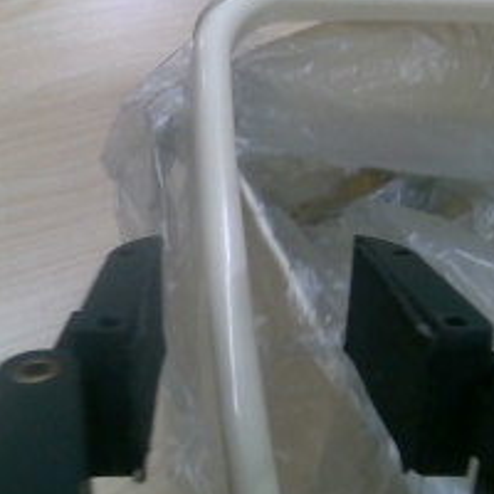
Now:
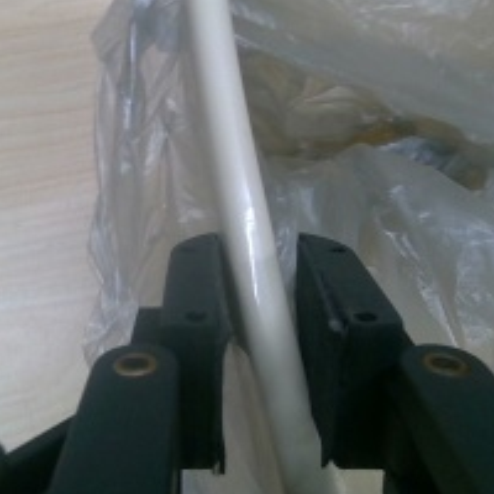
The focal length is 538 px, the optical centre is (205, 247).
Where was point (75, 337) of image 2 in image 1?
hidden
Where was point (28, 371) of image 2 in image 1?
hidden
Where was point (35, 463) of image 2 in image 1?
on the gripper
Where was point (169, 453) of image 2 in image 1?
on the gripper
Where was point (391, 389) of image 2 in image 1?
on the gripper
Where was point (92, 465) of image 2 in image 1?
on the gripper
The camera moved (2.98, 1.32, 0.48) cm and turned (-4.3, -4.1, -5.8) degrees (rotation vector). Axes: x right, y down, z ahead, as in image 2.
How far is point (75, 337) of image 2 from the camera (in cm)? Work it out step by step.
Match in image 1: hidden, so can't triangulate
Depth by eye ≈ 23.6 cm
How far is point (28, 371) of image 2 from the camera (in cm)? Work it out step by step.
Match in image 1: hidden, so can't triangulate
Depth by eye ≈ 22.9 cm
